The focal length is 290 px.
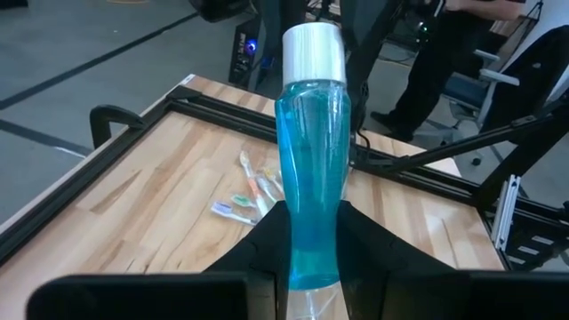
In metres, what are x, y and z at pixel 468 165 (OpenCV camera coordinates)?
(1.431, 0.023, 2.240)

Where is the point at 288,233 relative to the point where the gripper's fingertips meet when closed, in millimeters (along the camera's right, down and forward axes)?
(-9, 4, -14)

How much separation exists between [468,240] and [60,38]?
10.245 feet

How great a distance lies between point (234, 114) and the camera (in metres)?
0.67

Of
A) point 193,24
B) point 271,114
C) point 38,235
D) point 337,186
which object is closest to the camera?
point 337,186

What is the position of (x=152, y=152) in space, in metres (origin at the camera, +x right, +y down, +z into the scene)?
(-0.246, -0.019, 0.528)

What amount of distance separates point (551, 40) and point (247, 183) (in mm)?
2513

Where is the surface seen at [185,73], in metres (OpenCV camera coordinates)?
(-0.862, -0.764, 2.450)

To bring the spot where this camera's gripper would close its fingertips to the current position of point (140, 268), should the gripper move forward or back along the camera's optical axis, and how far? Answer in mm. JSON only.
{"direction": "forward", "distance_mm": 257}

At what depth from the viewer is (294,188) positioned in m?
0.10

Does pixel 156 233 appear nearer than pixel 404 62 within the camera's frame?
Yes

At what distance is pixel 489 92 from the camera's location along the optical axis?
2.06m

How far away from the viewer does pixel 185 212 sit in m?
0.45

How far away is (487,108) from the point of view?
2089 mm

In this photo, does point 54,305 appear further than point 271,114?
No

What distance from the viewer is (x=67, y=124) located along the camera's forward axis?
1683 mm

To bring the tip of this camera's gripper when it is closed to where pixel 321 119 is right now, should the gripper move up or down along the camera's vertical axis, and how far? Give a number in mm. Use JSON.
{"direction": "up", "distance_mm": 33}

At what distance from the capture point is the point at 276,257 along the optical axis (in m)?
0.07

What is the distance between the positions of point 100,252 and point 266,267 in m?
0.40

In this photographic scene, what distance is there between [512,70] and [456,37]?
627 millimetres

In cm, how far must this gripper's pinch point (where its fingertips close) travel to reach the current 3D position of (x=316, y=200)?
1.8

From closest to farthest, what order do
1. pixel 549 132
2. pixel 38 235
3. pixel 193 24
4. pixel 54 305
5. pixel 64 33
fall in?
pixel 54 305
pixel 38 235
pixel 549 132
pixel 64 33
pixel 193 24

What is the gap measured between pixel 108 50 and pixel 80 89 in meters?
0.66

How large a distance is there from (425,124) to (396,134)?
42.0 centimetres

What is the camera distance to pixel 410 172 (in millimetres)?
655

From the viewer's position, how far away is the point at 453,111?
2.33 meters

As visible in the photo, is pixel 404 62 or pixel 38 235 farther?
pixel 404 62
